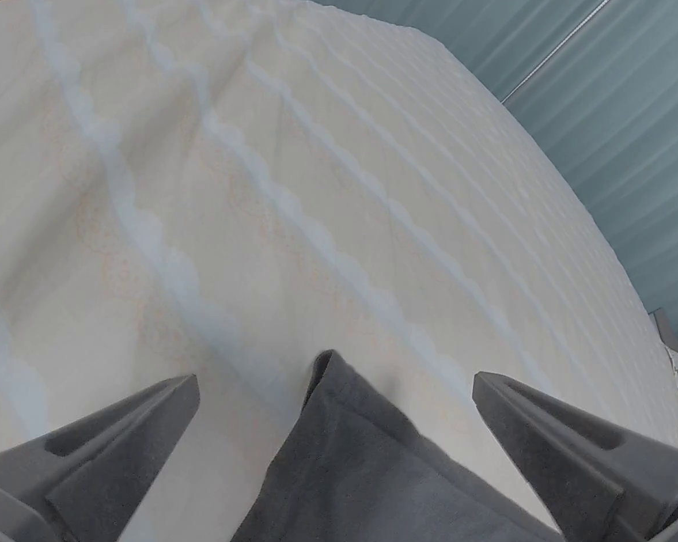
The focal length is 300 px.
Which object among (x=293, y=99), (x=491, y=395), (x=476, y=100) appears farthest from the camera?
(x=476, y=100)

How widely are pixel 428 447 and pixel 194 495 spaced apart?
11.0cm

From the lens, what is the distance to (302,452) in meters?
0.113

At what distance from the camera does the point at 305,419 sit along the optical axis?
119 mm

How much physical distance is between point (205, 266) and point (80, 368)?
64 mm

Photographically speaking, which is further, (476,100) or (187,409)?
(476,100)

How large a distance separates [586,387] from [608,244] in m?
0.847

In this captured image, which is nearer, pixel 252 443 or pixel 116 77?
pixel 252 443

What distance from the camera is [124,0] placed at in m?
0.153

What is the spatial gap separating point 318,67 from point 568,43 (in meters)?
1.177

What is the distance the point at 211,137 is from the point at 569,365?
1.251ft

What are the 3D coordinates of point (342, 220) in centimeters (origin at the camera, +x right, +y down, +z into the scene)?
(0.2, -3.0, 18.0)

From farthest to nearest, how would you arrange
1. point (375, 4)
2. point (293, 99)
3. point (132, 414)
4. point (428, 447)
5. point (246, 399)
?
point (375, 4) > point (293, 99) > point (428, 447) > point (246, 399) > point (132, 414)

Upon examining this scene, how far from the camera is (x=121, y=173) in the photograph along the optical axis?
115mm

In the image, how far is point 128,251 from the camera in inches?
4.20

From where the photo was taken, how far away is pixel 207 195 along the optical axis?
0.450 feet

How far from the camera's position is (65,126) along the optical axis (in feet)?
0.338

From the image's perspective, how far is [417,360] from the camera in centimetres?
16.3

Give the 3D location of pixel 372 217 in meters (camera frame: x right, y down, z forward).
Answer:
(0.022, -0.035, 0.196)

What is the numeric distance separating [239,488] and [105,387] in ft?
0.194

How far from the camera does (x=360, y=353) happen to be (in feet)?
0.480

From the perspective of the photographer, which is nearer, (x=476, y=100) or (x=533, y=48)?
(x=476, y=100)

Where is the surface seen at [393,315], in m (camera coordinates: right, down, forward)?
(0.031, 0.026, 0.167)
